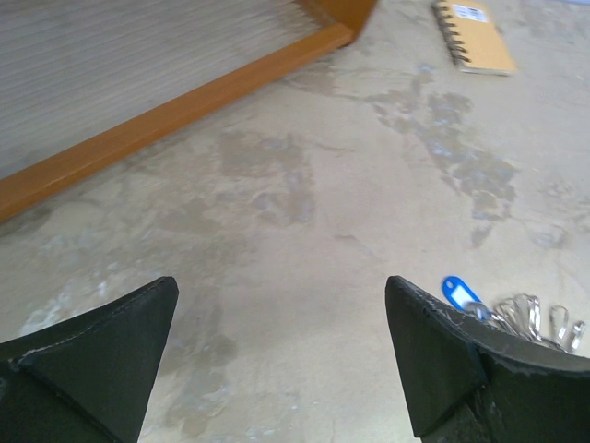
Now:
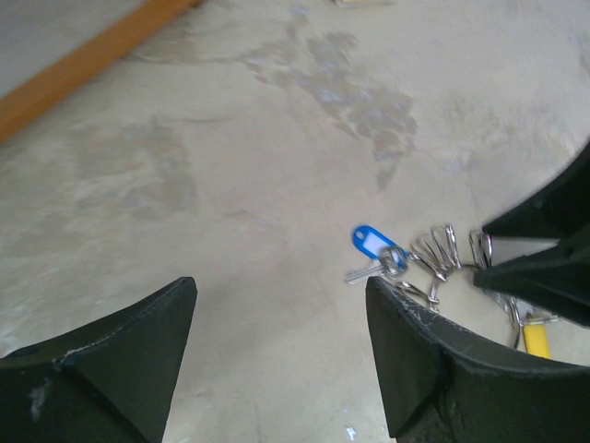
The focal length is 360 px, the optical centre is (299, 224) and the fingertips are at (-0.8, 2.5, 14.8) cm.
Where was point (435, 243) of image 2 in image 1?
[517, 309]
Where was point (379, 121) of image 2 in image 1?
[481, 182]
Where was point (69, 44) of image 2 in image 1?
[238, 61]
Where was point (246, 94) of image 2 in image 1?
[369, 132]
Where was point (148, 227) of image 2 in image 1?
[271, 230]
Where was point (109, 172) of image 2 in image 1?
[246, 174]
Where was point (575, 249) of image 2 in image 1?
out of view
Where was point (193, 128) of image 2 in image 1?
[320, 152]
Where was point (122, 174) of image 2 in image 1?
[256, 179]
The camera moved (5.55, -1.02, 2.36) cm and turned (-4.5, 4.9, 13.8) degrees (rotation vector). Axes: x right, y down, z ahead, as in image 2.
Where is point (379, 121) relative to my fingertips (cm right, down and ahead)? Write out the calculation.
Match in image 1: (481, 182)
Lens distortion: small
Corrected for the turn = (481, 182) rotated by (4.5, -4.9, -13.8) degrees = (429, 117)
Shift in x = 429 - 379 = 50 px
Pixels from centre = 429 - 299 = 130 px
Depth = (focal length * move right - pixels from centre * move ahead) / shift = (360 * 5.55 - 130 * 2.36) / 50 = (1998 - 306.8) / 50 = 1691.2 / 50 = 33.8 cm
Right of the camera = (x - centre x) * depth / focal length = (379 - 299) * 33.8 / 360 = 7.5 cm
Down from the camera = (y - centre y) * depth / focal length = (121 - 224) * 33.8 / 360 = -9.7 cm
Offset = (right, down, depth) - fingertips = (7.5, -9.7, 33.8) - (-0.8, 2.5, 14.8) = (8.3, -12.2, 19.0) cm
Between the fingers? no
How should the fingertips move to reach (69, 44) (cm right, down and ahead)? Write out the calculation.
Match in image 1: (238, 61)
Lens distortion: small
Corrected for the turn = (238, 61) rotated by (4.5, -4.9, -13.8) degrees = (160, 46)
Shift in x = 160 - 69 = 91 px
Pixels from centre = 160 - 299 = -139 px
Depth = (focal length * move right - pixels from centre * move ahead) / shift = (360 * 5.55 - (-139) * 2.36) / 91 = (1998 - (-328.04)) / 91 = 2326.04 / 91 = 25.6 cm
Right of the camera ≈ -16.6 cm
Down from the camera ≈ -13.0 cm
Offset = (right, down, depth) - fingertips = (-16.6, -13.0, 25.6) - (-0.8, 2.5, 14.8) = (-15.8, -15.5, 10.8) cm
Between the fingers? no
